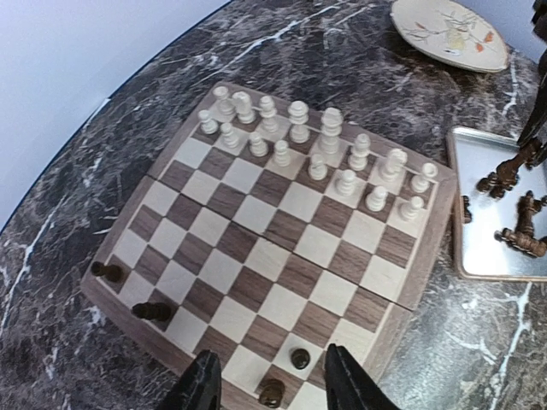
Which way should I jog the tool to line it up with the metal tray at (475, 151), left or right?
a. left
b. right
b.
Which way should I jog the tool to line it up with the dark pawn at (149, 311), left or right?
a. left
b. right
a.
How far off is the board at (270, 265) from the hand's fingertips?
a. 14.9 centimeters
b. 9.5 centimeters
a.
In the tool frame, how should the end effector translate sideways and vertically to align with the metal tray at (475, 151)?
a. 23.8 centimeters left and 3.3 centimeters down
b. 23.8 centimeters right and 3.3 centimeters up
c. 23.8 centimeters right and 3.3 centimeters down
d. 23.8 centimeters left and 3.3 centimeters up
b.
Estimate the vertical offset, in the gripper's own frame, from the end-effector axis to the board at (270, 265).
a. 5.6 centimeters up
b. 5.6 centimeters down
b.
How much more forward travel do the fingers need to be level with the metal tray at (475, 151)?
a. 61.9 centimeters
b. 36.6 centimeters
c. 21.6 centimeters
c.
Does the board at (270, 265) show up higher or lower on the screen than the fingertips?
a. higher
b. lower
a.
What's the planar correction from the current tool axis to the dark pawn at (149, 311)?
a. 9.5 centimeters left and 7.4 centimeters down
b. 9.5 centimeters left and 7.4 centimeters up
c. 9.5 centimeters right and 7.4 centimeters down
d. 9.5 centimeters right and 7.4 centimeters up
a.
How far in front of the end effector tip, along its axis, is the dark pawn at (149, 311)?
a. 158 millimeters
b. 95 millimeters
b.
